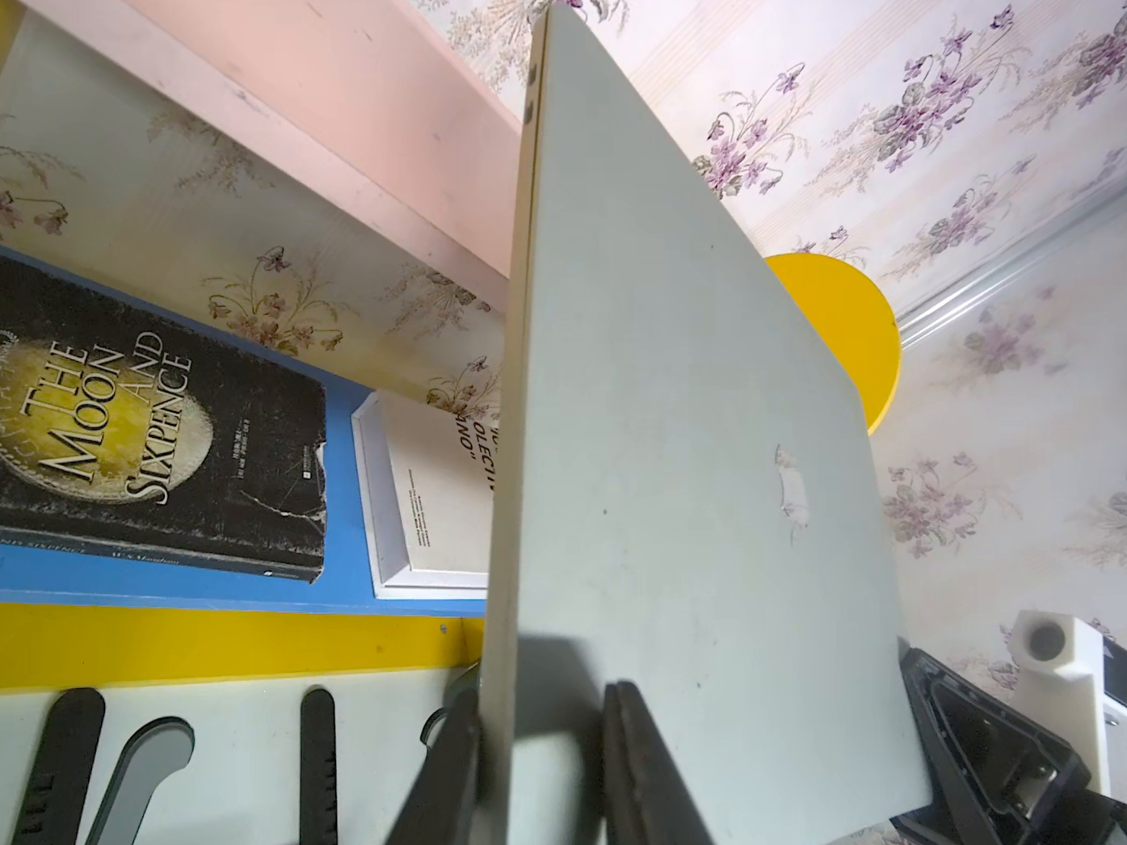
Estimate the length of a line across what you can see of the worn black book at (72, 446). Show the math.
True size ≈ 15.2 cm
Opposite edges: (60, 548), (91, 287)
Size in the image = √((91 - 60)² + (548 - 287)²) = 263 px
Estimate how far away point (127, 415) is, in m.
0.31
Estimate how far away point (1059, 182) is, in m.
0.66
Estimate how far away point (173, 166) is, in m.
0.38
